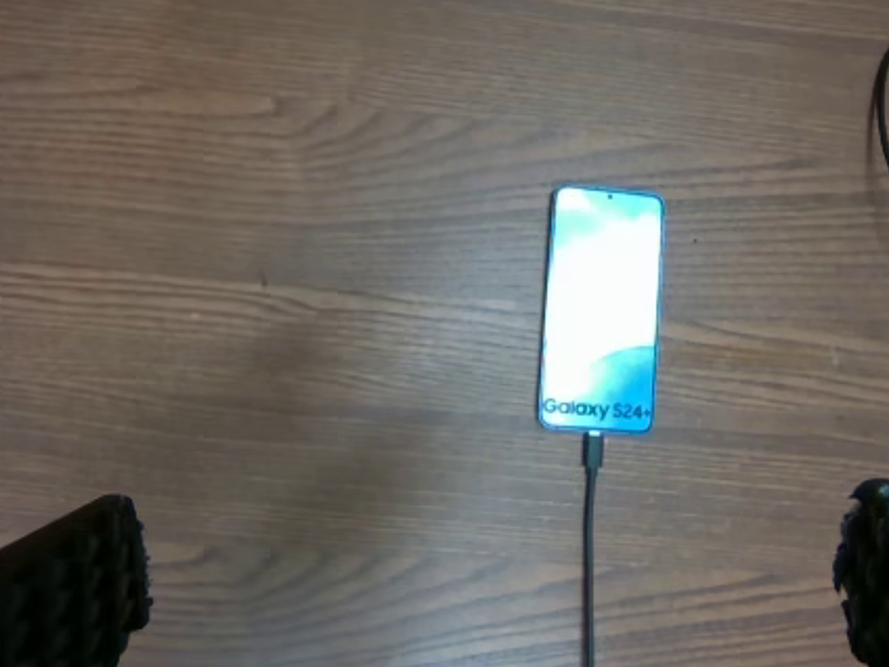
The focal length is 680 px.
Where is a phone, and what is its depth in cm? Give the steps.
Pixel: (604, 256)
Edge pixels: (595, 431), (608, 190)
Size in pixels = √((608 − 595)² + (431 − 190)²) = 241 px
True size ≈ 15.7 cm
Depth = focal length × true size ÷ size in pixels = 680 × 15.7 ÷ 241 = 44.3 cm
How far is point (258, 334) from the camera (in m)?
0.429
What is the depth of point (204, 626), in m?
0.409
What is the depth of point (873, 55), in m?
0.493
